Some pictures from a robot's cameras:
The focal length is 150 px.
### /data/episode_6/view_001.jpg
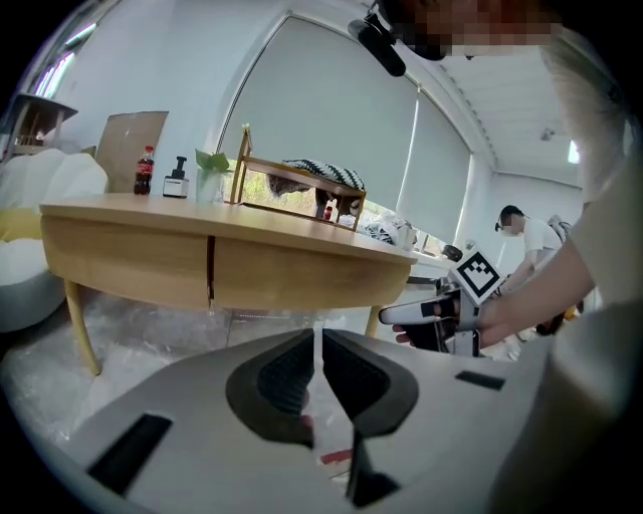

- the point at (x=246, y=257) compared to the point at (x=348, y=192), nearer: The point at (x=246, y=257).
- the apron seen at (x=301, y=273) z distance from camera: 21.7 cm.
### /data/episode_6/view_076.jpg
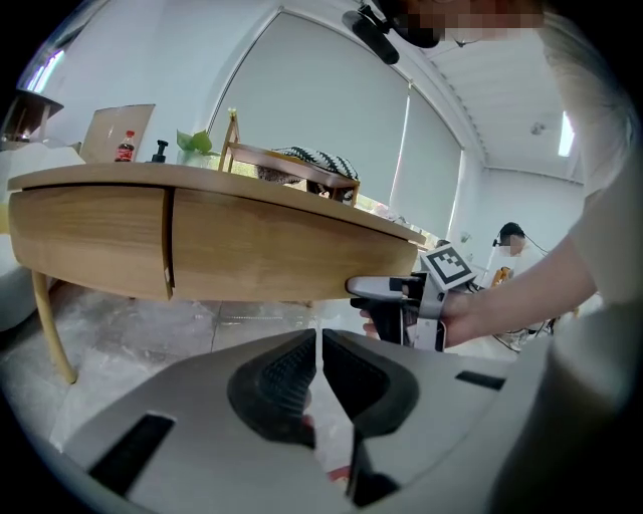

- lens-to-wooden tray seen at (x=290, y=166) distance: 63.6 cm.
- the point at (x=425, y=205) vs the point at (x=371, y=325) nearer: The point at (x=371, y=325).
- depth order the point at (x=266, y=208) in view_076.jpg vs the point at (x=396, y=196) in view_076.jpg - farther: The point at (x=396, y=196) in view_076.jpg.
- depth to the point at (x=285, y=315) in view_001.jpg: 67.0 cm.
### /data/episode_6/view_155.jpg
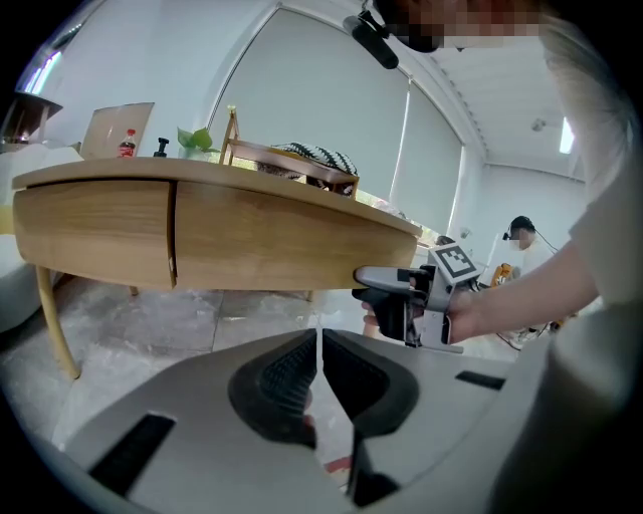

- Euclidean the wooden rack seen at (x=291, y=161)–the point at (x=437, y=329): 75.0 cm.
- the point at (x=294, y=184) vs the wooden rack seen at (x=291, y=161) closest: The point at (x=294, y=184).
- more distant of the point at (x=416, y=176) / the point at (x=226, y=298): The point at (x=416, y=176).
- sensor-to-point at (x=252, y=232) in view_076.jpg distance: 13.7 cm.
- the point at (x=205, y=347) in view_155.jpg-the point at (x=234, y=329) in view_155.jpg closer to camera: The point at (x=205, y=347) in view_155.jpg.
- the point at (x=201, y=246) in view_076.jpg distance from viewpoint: 11.7 cm.
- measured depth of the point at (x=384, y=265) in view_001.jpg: 28.5 cm.
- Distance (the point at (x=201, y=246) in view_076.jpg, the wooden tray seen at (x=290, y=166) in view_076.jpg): 66.5 cm.
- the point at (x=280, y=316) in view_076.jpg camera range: 59.9 cm.
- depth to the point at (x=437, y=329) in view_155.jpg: 14.2 cm.
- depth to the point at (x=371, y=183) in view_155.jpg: 131.0 cm.
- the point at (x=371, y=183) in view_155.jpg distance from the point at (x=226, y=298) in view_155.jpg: 143.7 cm.
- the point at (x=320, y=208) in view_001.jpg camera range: 120.0 cm.
